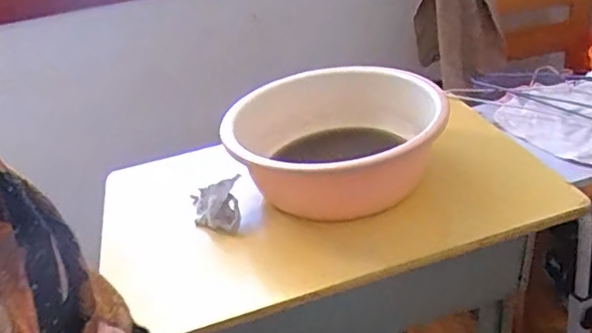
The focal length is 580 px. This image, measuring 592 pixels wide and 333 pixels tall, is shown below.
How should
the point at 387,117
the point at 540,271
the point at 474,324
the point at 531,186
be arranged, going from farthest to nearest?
the point at 540,271
the point at 474,324
the point at 387,117
the point at 531,186

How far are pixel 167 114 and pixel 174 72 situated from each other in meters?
0.105

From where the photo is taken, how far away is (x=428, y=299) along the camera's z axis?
788 millimetres

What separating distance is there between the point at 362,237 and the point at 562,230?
79.9 centimetres

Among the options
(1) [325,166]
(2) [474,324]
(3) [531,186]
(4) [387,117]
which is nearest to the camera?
(1) [325,166]

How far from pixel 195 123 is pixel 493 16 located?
82.3 centimetres

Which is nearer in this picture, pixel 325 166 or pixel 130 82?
pixel 325 166

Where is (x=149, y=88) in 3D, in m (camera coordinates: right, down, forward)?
(-0.343, -0.183, 1.385)

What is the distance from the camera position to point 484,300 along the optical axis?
79.2 cm

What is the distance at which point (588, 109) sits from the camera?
0.862m

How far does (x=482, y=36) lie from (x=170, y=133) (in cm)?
88.7

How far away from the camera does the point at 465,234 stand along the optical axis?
67.6 cm

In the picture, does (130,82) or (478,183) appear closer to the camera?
(478,183)

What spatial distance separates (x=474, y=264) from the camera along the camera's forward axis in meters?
0.751

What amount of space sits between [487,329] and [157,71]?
37.53 inches

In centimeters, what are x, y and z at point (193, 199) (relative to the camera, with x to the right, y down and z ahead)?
(-14.7, 4.6, 85.5)

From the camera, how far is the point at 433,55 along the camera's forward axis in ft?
4.858

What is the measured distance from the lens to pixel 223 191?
77.4 cm

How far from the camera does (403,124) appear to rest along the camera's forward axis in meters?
0.860

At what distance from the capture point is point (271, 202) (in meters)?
0.802

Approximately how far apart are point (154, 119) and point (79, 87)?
0.225 m

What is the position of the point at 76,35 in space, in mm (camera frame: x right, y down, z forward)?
(-543, -326, 1469)

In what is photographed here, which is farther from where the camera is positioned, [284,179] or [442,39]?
[442,39]
